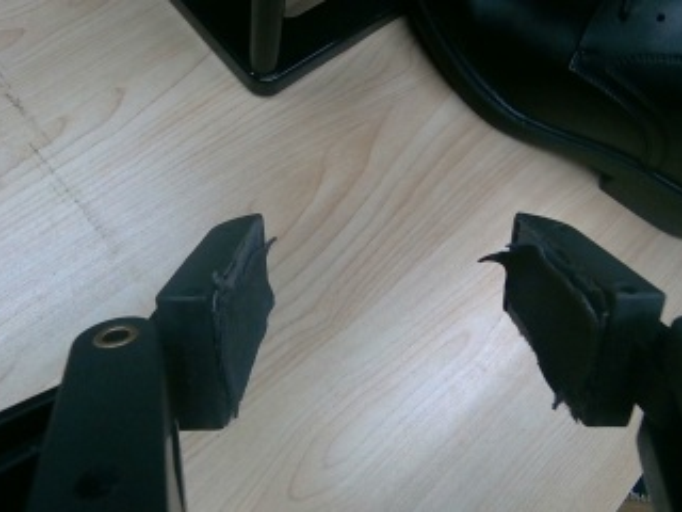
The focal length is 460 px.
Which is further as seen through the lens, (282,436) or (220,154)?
(220,154)

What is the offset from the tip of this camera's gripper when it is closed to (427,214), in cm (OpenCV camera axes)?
(4.3, -2.0, 16.7)

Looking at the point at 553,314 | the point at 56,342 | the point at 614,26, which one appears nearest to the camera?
the point at 553,314

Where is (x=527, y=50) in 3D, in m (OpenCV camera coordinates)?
(0.108, -0.119, 0.264)

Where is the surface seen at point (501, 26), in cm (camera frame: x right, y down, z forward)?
(9.4, -13.4, 26.6)

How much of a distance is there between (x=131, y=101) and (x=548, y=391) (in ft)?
0.937

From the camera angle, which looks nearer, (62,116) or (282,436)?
(282,436)

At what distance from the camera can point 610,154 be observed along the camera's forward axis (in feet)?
0.909

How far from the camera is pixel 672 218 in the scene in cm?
29.0

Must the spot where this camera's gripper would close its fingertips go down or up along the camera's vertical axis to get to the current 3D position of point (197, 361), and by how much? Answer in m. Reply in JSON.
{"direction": "down", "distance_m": 0.022}

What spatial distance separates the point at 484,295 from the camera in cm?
26.8

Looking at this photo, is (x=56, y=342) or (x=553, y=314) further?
(x=56, y=342)

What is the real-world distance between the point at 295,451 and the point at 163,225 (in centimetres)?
13.3

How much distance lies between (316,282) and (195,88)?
13.2 cm

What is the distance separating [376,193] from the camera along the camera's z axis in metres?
0.271

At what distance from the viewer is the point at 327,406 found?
9.25 inches

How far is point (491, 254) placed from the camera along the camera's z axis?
0.260 meters

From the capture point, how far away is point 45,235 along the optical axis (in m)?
0.231

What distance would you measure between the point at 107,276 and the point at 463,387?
194 millimetres

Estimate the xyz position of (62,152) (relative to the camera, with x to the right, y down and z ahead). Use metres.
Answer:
(-0.144, -0.054, 0.244)

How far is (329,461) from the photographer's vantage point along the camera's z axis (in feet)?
0.749

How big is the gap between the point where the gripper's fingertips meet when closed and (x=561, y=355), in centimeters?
4.6

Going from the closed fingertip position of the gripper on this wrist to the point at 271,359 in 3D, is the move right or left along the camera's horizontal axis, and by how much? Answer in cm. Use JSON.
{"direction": "left", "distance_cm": 4.3}

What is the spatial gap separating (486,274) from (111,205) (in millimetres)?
210

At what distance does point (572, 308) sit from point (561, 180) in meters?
0.250

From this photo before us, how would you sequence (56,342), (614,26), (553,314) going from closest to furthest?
(553,314), (56,342), (614,26)

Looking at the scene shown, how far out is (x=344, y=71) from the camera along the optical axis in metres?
0.289
